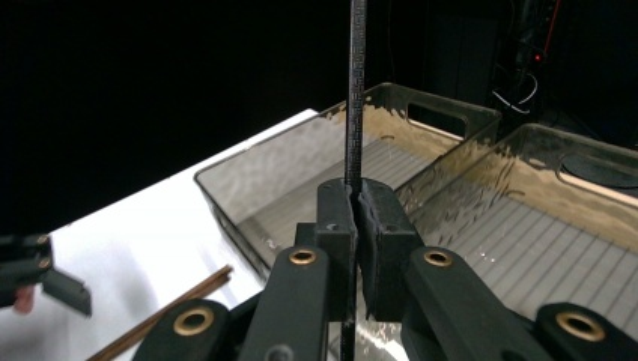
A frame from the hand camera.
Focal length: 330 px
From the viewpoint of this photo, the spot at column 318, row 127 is 14.6 inches away.
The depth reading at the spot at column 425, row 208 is 9.1 inches.
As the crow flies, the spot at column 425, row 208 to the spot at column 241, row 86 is 26.8 inches.
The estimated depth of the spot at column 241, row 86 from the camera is 31.7 inches.
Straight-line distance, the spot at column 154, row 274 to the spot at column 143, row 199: 5.5 inches.
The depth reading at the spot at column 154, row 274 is 12.5 inches.
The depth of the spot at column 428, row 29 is 48.4 inches.
